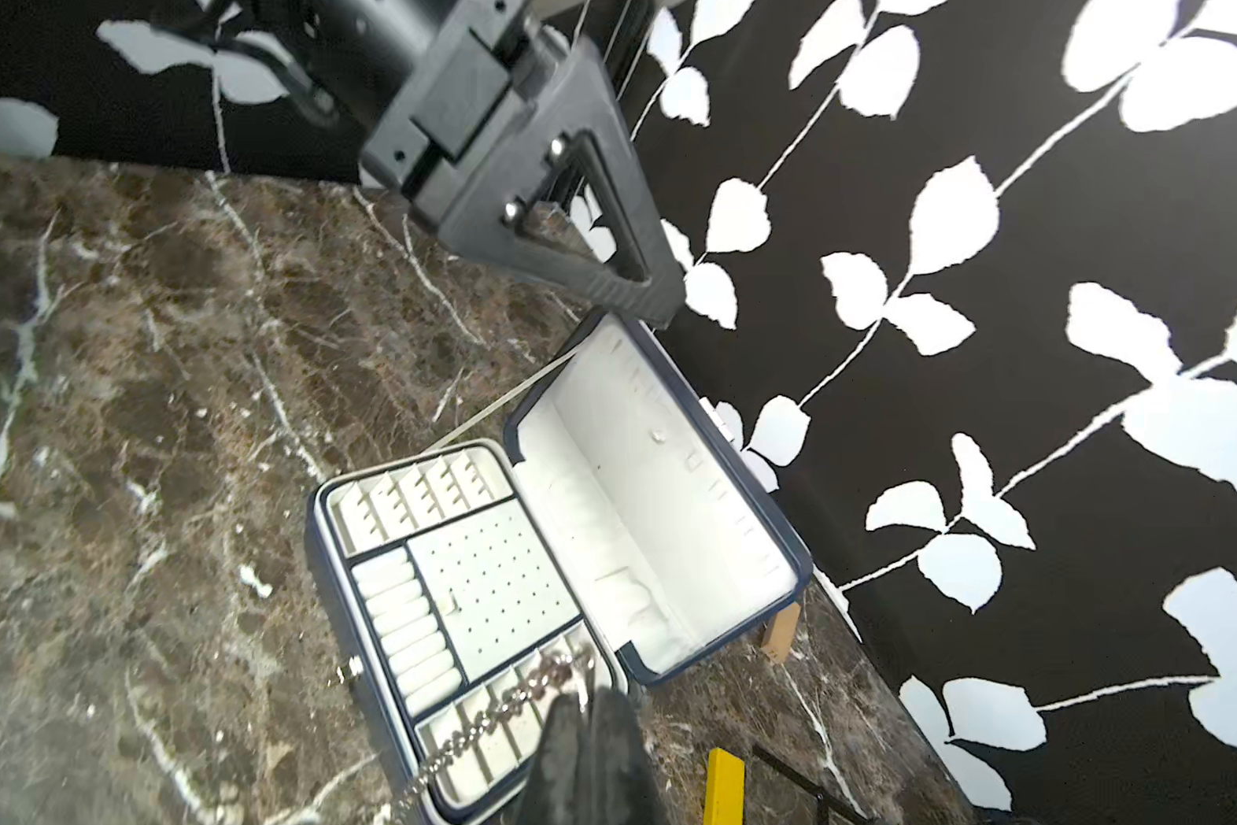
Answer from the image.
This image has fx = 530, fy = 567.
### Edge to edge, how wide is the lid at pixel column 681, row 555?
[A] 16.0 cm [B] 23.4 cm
B

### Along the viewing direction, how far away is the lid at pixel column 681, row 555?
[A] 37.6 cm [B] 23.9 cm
A

